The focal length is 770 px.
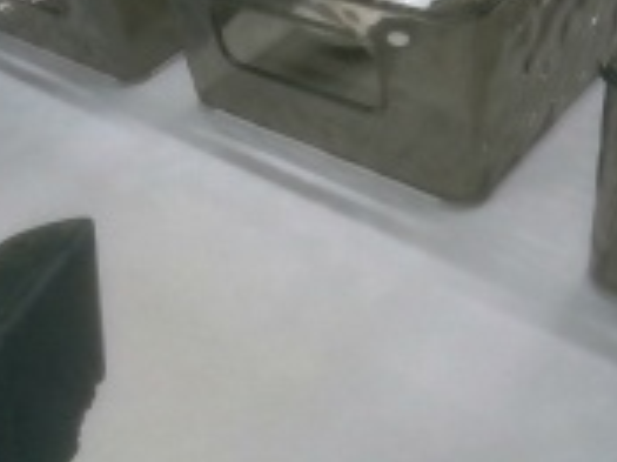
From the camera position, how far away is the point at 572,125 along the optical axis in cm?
30.1

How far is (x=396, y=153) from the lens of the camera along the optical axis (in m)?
0.280

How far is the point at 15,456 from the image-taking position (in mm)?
72

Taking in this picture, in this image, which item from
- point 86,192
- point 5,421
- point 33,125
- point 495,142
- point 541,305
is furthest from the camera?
point 33,125

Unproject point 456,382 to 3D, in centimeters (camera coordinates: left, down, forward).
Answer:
(-4.3, 4.4, 22.4)

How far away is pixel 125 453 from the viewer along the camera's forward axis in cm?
22.3

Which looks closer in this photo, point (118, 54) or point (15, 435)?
point (15, 435)

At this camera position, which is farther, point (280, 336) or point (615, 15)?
point (615, 15)

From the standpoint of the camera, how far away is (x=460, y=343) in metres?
0.233

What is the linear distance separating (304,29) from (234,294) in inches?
3.82

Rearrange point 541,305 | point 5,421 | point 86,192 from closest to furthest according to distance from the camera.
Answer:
point 5,421 < point 541,305 < point 86,192

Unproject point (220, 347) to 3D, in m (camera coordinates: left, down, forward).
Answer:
(0.028, 0.037, 0.247)

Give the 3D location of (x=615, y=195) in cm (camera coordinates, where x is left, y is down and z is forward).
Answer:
(-8.5, -1.0, 21.4)

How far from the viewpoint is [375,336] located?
0.789ft

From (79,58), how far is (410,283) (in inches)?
9.11

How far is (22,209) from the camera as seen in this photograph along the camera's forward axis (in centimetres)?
31.5

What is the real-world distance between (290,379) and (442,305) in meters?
0.054

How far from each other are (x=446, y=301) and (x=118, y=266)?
12.0 cm

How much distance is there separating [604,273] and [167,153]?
184 millimetres

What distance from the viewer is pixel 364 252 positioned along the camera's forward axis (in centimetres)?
26.8

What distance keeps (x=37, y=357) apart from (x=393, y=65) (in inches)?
7.66

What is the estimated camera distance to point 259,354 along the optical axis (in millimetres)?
242

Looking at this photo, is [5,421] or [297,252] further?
[297,252]
